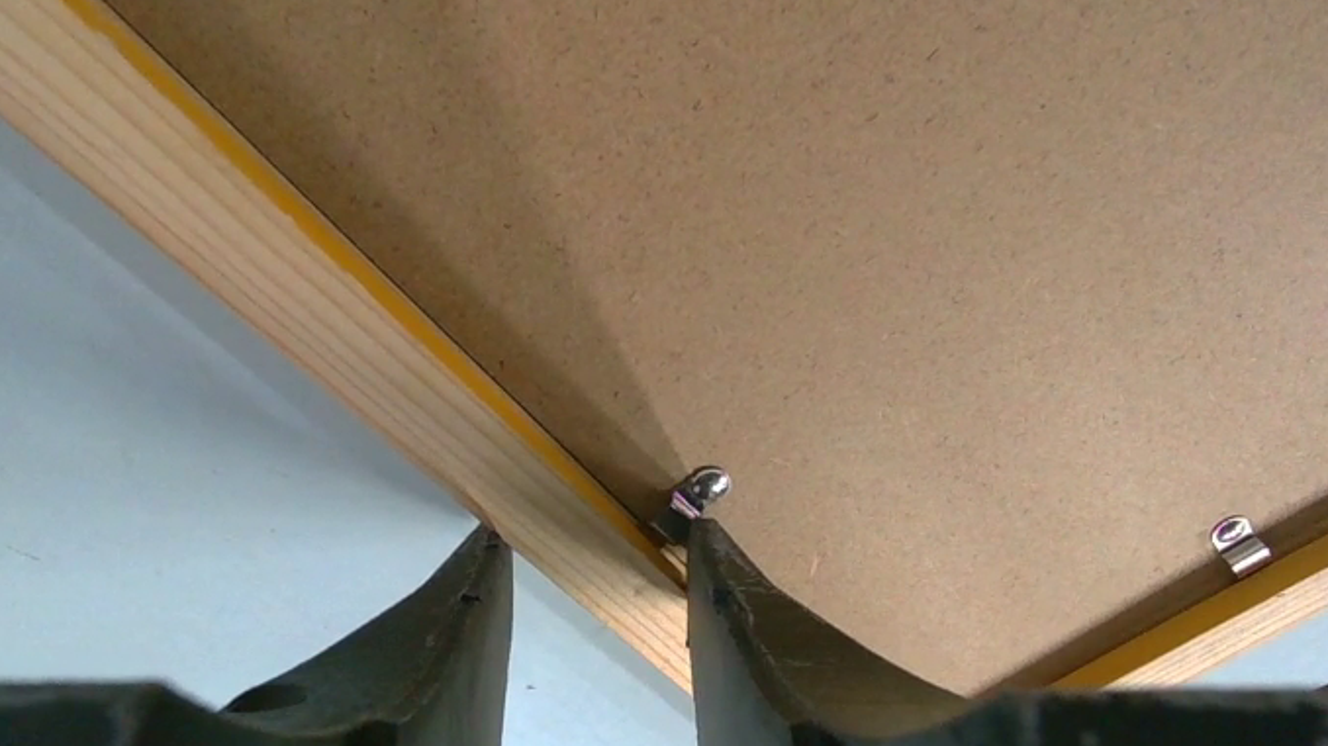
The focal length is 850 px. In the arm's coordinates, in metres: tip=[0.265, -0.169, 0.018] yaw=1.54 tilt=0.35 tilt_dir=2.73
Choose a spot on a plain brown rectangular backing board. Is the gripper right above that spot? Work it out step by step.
Plain brown rectangular backing board: at (945, 241)
Where the gripper would land: (604, 541)
Gap right in the picture ≈ 0.052 m
Gap up in the picture ≈ 0.053 m
Picture right, in the arm's axes = (cos(yaw), sin(yaw)) = (cos(1.54), sin(1.54)) = (0.031, 1.000)
Picture up, in the arm's axes = (-sin(yaw), cos(yaw)) = (-1.000, 0.031)
Move = gap right × picture right + gap up × picture up = 0.052 × (0.031, 1.000) + 0.053 × (-1.000, 0.031) = (-0.051, 0.054) m
Target = tip + move = (0.265, -0.169) + (-0.051, 0.054) = (0.214, -0.115) m
Distance to move = √((-0.051)² + 0.054²) = 0.074 m
Lined up (within 0.02 m)? 0.074 ≥ 0.02, so no
